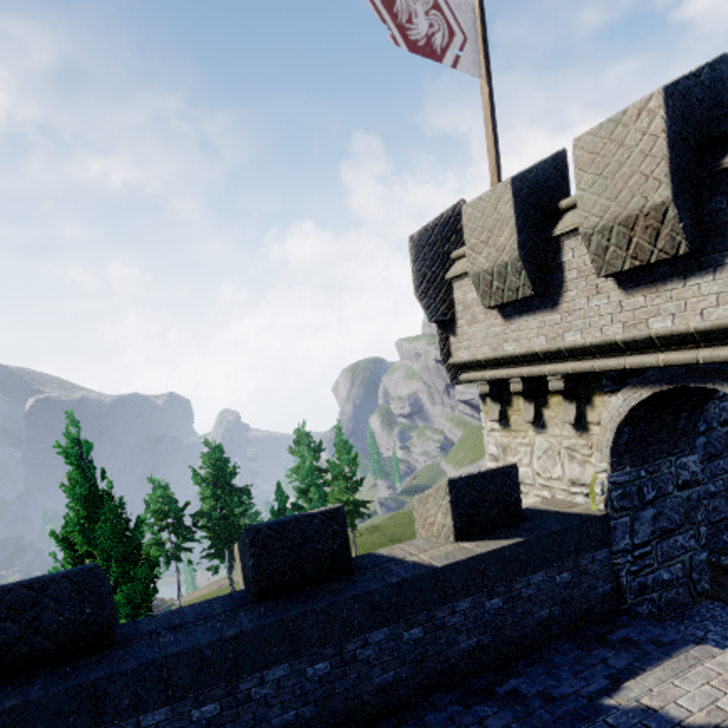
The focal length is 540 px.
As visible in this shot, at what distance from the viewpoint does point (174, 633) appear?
5.98 m

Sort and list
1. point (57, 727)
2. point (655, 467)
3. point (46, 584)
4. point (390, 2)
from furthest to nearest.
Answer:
point (390, 2)
point (655, 467)
point (46, 584)
point (57, 727)

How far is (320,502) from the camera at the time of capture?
3965 cm

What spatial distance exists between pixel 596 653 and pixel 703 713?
305 cm

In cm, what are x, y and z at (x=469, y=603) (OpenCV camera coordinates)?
(147, 334, 705)

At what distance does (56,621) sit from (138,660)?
3.41 feet

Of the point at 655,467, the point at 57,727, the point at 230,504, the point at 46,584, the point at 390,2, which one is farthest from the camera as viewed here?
the point at 230,504

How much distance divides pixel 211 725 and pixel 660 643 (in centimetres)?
617

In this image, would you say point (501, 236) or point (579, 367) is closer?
point (579, 367)

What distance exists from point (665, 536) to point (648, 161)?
237 inches

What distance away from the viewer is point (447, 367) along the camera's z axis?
11.3 metres

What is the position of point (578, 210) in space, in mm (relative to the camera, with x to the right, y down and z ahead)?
(2845, -1983, 7252)

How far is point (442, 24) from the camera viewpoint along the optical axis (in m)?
10.5

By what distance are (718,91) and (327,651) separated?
8.06 metres

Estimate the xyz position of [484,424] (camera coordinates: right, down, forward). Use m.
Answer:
(2.59, 1.34, 11.26)

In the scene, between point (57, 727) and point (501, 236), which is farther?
point (501, 236)

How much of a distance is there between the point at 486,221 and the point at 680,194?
3.33 metres

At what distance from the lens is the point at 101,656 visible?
5653 millimetres

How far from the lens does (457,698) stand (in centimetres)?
657

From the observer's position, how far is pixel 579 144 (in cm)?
716

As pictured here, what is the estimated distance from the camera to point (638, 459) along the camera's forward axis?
8468 mm

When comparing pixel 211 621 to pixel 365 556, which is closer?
pixel 211 621

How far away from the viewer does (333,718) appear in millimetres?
6155
